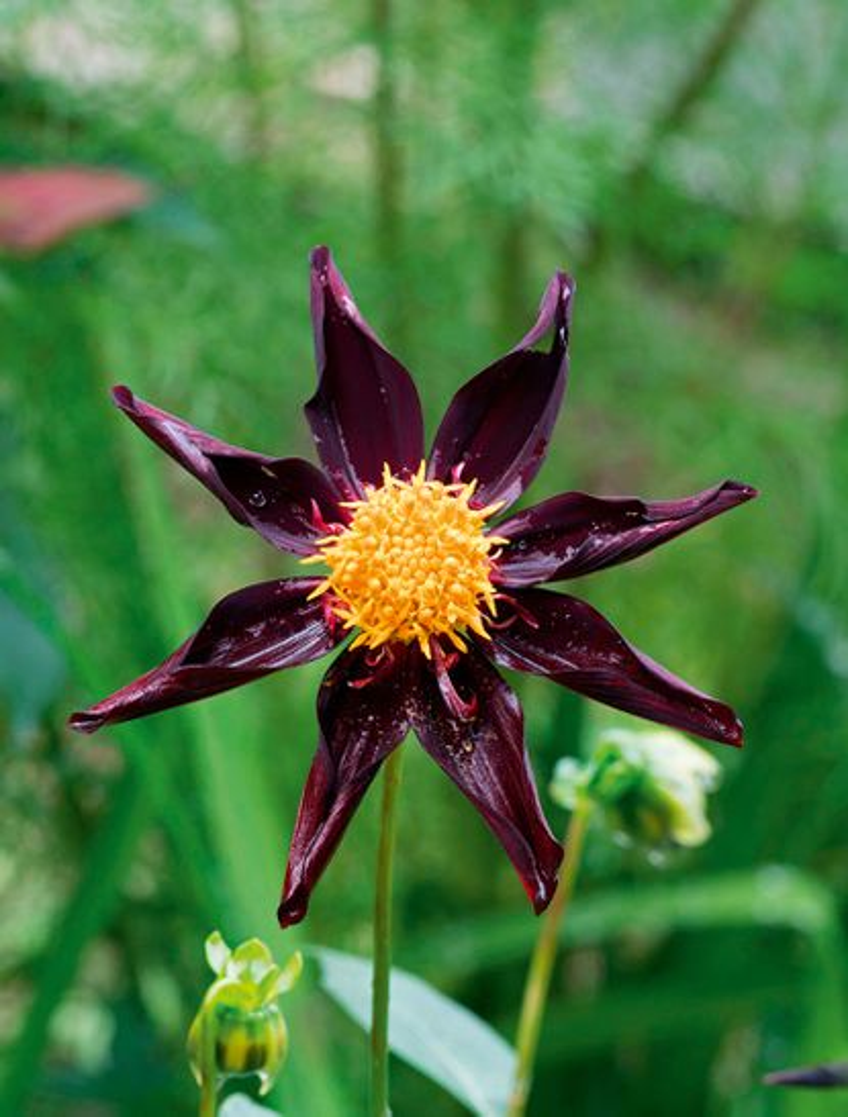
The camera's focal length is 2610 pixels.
viewer distance to the star-shaped flower at (x=421, y=580)	0.34 meters
the maroon petal at (x=344, y=762) distance from the star-shaped flower at (x=421, y=580)	0.03 meters
the maroon petal at (x=344, y=762) or the green stem at (x=546, y=962) farther away	the green stem
the green stem at (x=546, y=962) / the flower disc florets at (x=411, y=564) distance	0.07 meters
the spot at pixel (x=475, y=654) z-depth	0.35 meters
camera-to-spot at pixel (x=501, y=638) distance	0.35 meters
the flower disc florets at (x=411, y=564) distance from viewpoint	0.35 meters
